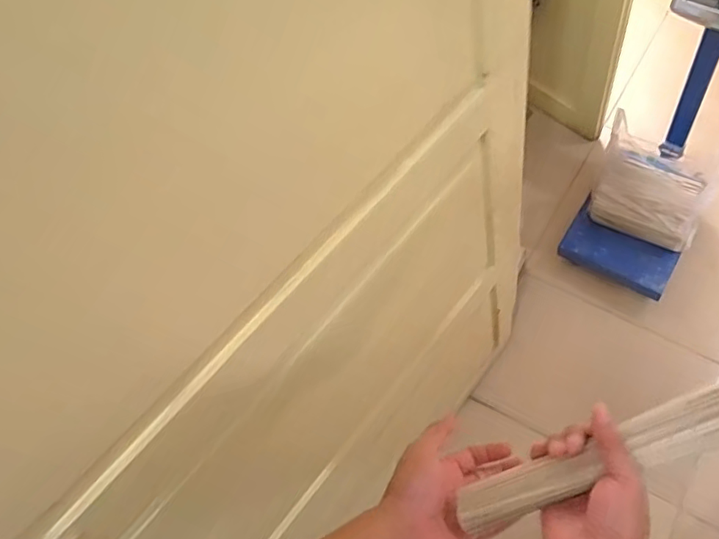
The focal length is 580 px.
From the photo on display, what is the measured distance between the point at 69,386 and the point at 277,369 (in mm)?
227

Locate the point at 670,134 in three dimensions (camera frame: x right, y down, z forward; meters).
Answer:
(0.916, -0.401, 1.573)

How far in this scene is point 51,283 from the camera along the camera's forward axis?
415mm

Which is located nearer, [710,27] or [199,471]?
[199,471]

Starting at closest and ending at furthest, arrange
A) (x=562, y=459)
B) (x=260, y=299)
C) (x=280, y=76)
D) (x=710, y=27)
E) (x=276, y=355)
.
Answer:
(x=280, y=76) → (x=562, y=459) → (x=260, y=299) → (x=276, y=355) → (x=710, y=27)

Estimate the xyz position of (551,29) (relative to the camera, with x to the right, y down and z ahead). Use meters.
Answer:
(0.546, -0.686, 1.565)

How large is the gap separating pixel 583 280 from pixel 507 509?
1.194 meters

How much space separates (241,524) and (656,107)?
1.806 meters

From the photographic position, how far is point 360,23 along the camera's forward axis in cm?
45.6

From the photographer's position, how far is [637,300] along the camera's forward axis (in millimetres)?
1507

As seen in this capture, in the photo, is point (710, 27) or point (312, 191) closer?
point (312, 191)

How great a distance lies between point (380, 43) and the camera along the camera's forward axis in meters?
0.485

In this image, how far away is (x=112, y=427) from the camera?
515mm

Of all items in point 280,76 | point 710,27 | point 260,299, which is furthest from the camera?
point 710,27

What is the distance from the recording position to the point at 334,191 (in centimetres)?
55.3

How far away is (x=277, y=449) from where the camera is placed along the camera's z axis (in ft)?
2.556

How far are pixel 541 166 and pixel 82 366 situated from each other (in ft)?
4.953

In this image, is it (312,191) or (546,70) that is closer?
(312,191)

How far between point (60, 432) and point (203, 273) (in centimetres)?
14.9

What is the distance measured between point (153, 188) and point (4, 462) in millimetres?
219

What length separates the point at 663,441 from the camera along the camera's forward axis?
0.446 meters

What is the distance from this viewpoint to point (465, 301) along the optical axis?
1.060 m

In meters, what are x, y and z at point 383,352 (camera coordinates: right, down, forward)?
(0.039, 0.121, 0.871)
